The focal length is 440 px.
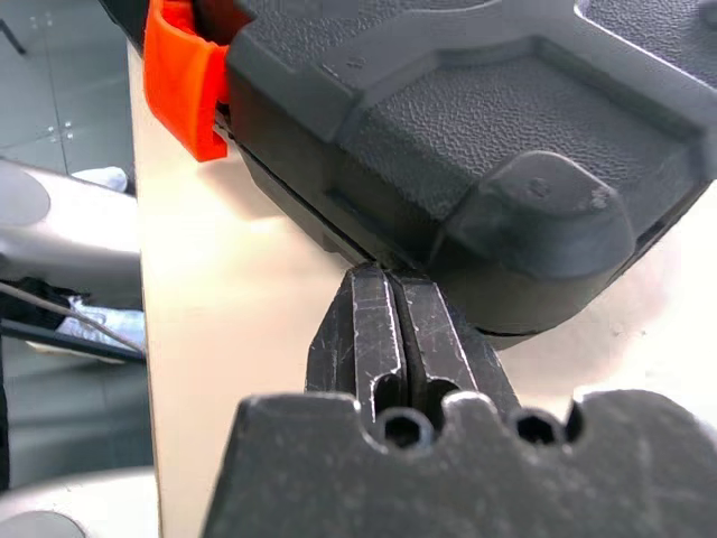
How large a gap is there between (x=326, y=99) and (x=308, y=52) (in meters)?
0.017

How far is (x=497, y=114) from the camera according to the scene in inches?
3.93

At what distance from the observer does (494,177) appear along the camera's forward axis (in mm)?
90

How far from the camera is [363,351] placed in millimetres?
66

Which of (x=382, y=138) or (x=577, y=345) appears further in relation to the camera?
(x=577, y=345)

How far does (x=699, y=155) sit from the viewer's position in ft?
0.347

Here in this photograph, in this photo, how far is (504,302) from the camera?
0.099 meters

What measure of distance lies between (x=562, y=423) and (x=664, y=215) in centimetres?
8.0

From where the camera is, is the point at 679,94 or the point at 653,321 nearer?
the point at 679,94

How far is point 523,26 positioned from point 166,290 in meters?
0.149

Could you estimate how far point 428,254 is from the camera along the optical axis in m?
0.099

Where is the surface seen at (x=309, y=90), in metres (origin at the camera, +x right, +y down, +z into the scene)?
(-0.010, -0.045, 0.111)

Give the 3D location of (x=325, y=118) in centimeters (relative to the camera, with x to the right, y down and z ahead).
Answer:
(-0.6, -3.6, 10.6)

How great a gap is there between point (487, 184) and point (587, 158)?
25 mm

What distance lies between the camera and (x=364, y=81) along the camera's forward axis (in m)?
0.104

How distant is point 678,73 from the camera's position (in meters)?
0.110

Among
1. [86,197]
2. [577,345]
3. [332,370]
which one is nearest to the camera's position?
[332,370]

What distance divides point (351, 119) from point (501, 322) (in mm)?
59

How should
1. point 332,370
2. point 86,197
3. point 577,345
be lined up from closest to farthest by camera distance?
point 332,370, point 577,345, point 86,197

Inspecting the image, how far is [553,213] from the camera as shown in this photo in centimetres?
8.7

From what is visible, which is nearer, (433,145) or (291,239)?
(433,145)

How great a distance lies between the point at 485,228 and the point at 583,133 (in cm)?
3.6

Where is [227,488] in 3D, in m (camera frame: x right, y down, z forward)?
(-0.013, 0.022, 0.045)
